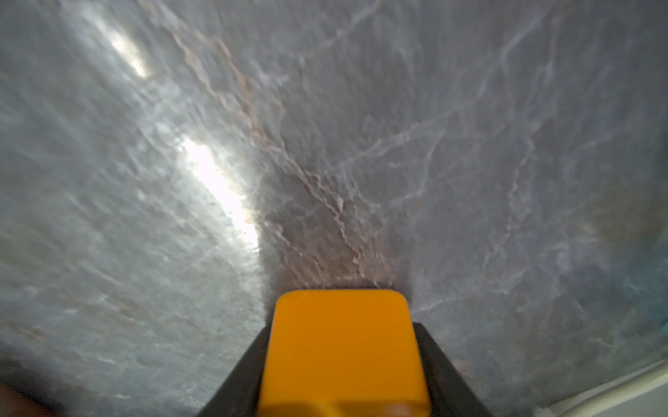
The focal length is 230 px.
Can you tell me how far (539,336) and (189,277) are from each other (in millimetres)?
161

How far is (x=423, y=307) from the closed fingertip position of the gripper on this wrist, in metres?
0.038

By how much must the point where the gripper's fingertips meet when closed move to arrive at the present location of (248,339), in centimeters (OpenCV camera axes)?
(-3.8, 0.3, 0.5)

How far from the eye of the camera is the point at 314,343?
0.070m

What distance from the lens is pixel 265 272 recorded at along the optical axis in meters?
0.079

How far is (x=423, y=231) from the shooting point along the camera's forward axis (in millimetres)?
74

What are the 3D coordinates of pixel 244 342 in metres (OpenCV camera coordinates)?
(-0.040, 0.056, 0.102)

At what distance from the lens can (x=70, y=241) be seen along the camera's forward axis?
2.62 inches

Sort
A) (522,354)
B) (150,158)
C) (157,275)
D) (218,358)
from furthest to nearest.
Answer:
1. (522,354)
2. (218,358)
3. (157,275)
4. (150,158)

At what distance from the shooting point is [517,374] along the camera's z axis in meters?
0.144

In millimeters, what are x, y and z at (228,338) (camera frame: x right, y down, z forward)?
(-46, 53, 99)

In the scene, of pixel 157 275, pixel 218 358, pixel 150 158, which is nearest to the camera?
pixel 150 158

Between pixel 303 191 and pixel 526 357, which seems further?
pixel 526 357

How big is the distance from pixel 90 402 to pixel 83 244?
4.68 inches

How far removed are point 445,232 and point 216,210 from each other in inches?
2.71

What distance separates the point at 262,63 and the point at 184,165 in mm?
30

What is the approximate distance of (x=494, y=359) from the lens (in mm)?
130

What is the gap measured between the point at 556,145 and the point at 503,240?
31 millimetres

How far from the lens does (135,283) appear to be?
3.05 inches

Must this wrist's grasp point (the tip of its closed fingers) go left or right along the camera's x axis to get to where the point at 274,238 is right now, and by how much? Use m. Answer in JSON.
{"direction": "left", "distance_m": 0.019}

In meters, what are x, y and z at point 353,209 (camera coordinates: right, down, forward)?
(0.005, 0.001, 0.067)

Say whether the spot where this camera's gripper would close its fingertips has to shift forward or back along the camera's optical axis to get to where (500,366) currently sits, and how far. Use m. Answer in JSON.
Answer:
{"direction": "forward", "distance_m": 0.040}

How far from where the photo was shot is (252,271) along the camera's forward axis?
0.078 metres

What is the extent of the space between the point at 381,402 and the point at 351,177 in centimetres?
5.6

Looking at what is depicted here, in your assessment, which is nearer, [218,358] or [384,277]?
[384,277]

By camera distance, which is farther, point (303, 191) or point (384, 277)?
point (384, 277)

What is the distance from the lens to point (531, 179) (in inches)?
2.59
